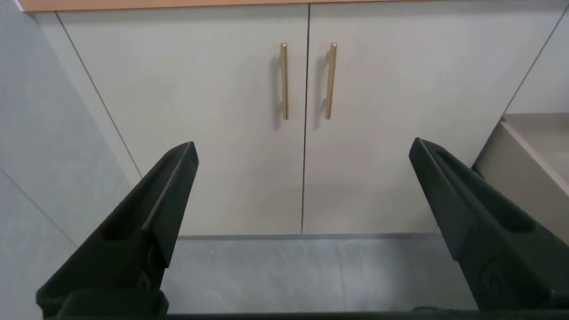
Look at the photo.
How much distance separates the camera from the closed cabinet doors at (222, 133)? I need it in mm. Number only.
595
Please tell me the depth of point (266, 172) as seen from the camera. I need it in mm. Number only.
681
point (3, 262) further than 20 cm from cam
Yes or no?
Yes
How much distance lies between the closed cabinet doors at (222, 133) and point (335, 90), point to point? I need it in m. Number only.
0.239
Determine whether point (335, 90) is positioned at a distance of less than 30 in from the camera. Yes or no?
Yes
